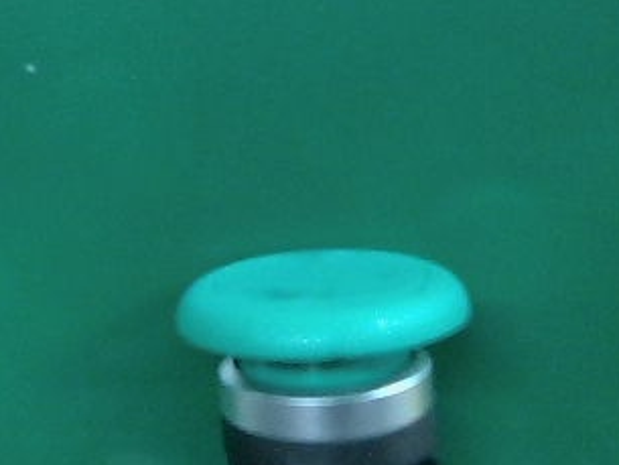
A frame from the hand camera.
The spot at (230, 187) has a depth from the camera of 6 inches.
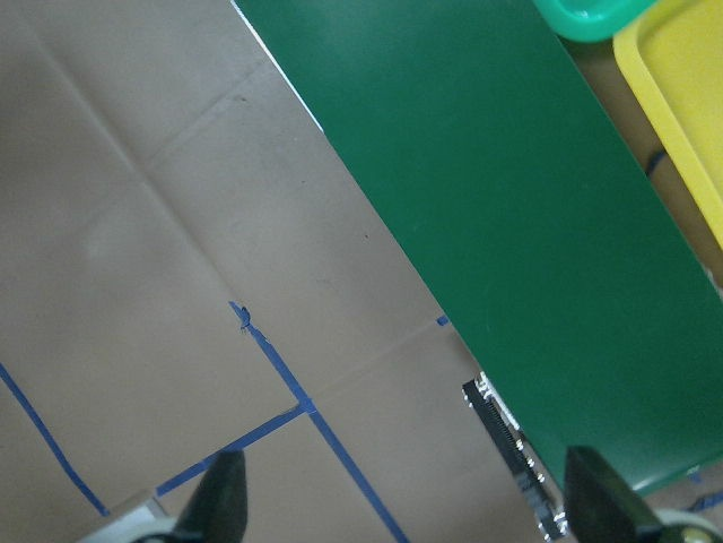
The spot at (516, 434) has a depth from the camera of 15 inches.
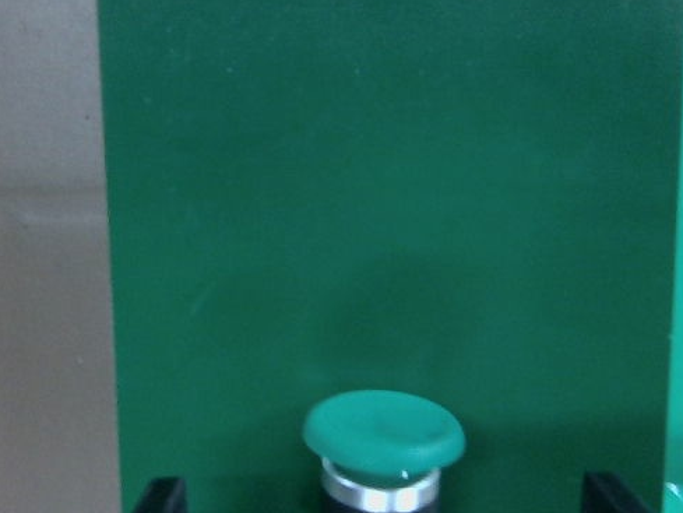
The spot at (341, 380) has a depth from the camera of 7 inches.
